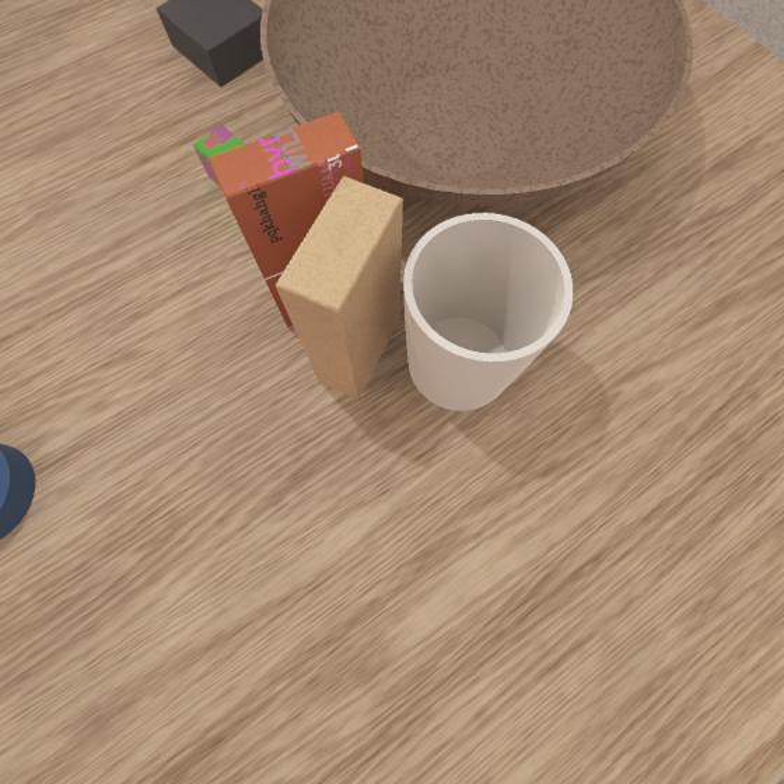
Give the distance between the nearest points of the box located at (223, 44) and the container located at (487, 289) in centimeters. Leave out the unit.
25.1
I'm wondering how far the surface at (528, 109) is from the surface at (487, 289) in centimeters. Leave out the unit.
17.9
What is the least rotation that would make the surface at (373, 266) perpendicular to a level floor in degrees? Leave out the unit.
1
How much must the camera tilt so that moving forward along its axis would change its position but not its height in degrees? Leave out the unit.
72
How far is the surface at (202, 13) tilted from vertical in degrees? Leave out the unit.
90
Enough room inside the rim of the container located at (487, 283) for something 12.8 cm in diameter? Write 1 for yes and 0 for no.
0
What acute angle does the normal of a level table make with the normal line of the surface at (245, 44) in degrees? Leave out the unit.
90
